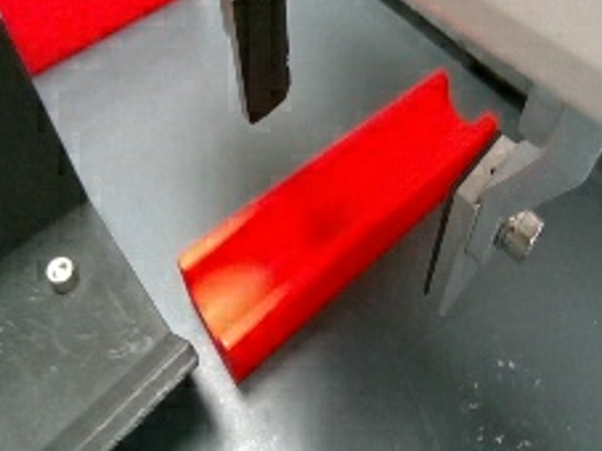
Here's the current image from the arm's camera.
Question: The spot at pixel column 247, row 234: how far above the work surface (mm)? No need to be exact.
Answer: Its height is 18 mm.

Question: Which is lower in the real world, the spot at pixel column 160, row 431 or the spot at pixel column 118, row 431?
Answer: The spot at pixel column 160, row 431 is lower.

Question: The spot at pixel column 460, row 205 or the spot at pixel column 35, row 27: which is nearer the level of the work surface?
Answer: It's the spot at pixel column 35, row 27.

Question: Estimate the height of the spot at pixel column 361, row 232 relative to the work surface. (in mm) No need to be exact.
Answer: Its height is 23 mm.

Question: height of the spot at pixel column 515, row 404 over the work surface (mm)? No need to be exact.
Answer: It's 0 mm up.

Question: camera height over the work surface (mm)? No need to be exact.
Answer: The camera is at 153 mm.

